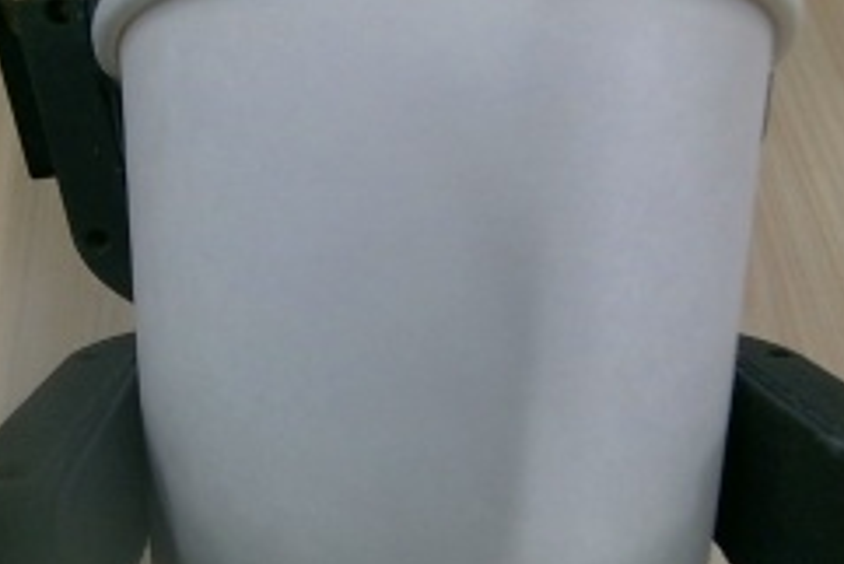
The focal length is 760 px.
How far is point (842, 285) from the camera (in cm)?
24.1
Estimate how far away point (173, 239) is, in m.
0.071
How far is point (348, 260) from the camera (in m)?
0.063
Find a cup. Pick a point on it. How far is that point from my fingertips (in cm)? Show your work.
Where the fingertips would meet: at (412, 376), depth ≈ 11.2 cm
Cup: at (450, 92), depth ≈ 5.9 cm
Ahead = object depth − fingertip depth = 5.9 − 11.2 = -5.3 cm
Right of the fingertips ≈ -0.1 cm
Down from the fingertips ≈ -2.5 cm
Distance = √(ahead² + right² + down²) = √((-5.3)² + (-0.1)² + (-2.5)²) = 5.9 cm
